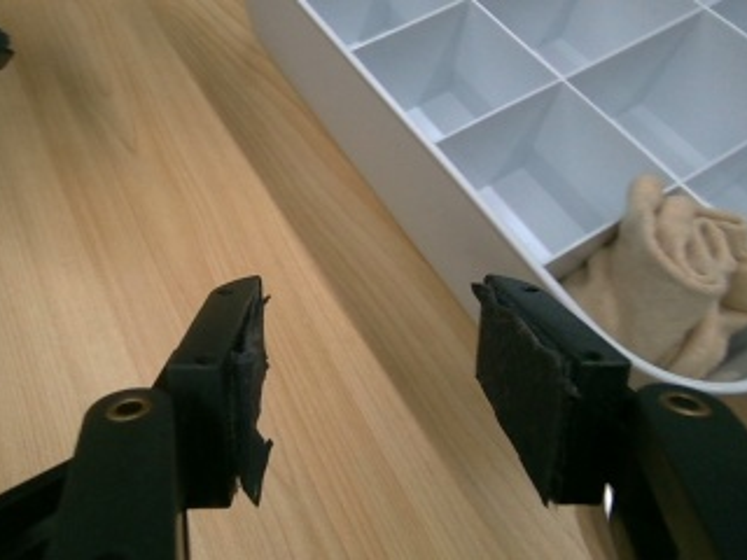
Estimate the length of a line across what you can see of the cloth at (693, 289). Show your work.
Actual size ≈ 5.4 cm
Edge pixels: (617, 235), (746, 328)
Apparent size = √((746 − 617)² + (328 − 235)²) = 159 px
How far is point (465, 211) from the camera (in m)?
0.164
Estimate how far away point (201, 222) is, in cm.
25.2
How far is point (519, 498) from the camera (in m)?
0.190
